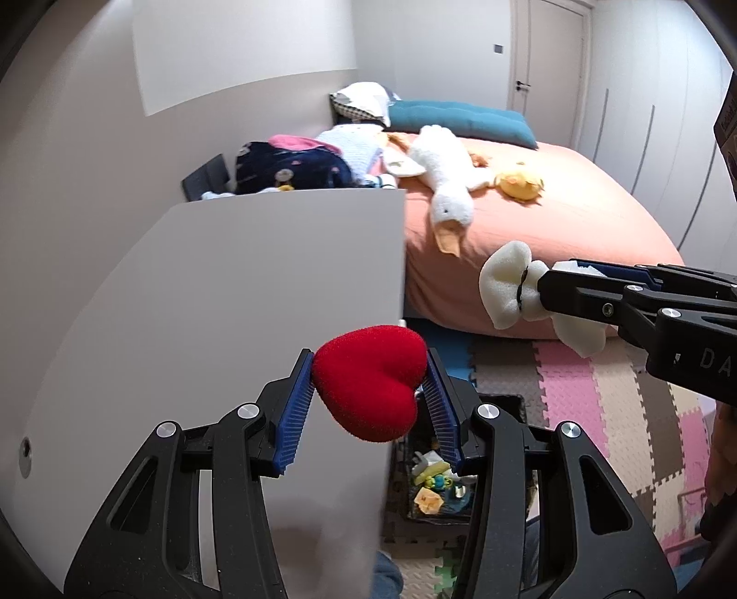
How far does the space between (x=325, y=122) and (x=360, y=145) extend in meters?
0.692

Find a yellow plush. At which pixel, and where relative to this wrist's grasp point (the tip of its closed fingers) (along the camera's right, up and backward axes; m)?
(519, 184), offset (0.608, 0.475, -0.852)

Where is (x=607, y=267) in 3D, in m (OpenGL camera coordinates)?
(0.123, 0.013, -0.109)

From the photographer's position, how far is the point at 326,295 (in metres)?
0.285

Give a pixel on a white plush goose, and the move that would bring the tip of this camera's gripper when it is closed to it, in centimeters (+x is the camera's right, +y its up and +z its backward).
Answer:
(447, 184), offset (26.5, 40.3, -76.3)

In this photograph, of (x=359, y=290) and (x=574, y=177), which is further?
(x=574, y=177)

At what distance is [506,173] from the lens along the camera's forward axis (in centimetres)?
102.9

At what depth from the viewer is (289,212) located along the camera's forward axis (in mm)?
412

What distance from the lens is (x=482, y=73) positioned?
2.090 meters

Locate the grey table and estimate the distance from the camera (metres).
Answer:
(229, 286), 0.302 metres

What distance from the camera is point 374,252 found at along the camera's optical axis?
0.331 meters

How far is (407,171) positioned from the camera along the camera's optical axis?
1.017 metres

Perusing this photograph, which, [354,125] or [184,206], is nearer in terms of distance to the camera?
[184,206]

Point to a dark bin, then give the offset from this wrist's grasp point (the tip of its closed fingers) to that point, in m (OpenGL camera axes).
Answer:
(441, 483), offset (0.215, -0.536, -0.568)

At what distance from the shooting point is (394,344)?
10.6 cm

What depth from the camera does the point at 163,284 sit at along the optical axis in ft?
1.026

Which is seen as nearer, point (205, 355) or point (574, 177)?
point (205, 355)

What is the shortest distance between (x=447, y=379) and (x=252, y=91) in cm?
101.7

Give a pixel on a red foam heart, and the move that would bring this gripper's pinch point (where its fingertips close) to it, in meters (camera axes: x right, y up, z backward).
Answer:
(373, 388), offset (0.002, 0.001, 0.034)

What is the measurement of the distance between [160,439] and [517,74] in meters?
3.434

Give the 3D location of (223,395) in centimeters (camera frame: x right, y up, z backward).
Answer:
(-12.4, -8.6, -20.7)

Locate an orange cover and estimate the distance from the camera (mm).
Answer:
(553,220), 912 mm

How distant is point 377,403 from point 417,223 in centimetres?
83.7
